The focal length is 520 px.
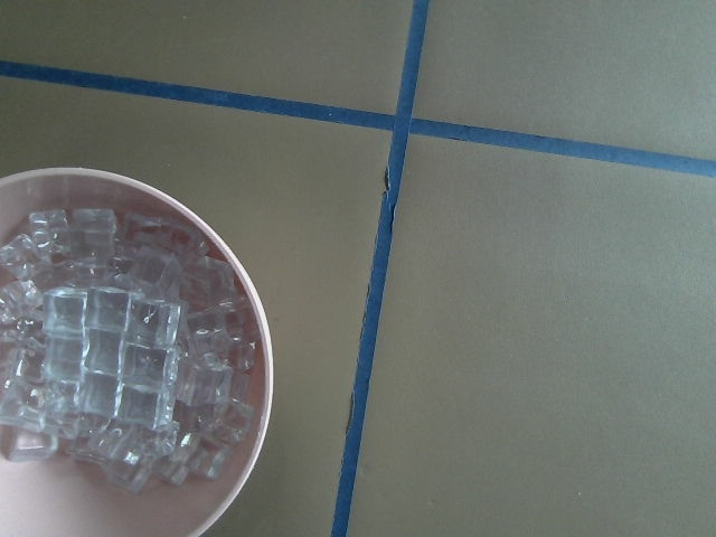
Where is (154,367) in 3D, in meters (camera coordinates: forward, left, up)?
(0.293, 0.116, -0.057)

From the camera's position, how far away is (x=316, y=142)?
0.341 meters

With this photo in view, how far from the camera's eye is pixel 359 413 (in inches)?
13.61

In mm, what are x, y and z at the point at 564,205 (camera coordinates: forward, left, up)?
(337, -134, 40)

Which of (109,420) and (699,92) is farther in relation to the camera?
(699,92)

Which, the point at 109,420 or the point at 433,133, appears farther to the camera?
the point at 433,133

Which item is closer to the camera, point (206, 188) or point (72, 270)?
point (72, 270)

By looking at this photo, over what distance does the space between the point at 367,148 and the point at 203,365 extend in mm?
170

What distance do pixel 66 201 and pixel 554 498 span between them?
35.5cm

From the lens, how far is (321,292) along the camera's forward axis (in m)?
0.344

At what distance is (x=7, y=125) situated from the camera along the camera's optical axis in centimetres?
34.7

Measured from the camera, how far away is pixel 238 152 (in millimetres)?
343

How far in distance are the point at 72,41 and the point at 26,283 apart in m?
0.166

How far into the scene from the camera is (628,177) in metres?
0.336

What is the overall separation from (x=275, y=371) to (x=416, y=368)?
0.094 meters

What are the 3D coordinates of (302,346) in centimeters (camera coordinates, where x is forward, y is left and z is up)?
(34.5, 3.8, -5.3)

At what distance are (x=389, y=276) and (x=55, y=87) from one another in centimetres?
25.7

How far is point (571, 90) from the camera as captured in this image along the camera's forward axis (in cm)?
33.5

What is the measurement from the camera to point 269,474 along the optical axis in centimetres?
34.9

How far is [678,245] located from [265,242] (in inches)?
10.64

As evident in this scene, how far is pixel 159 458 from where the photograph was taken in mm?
301
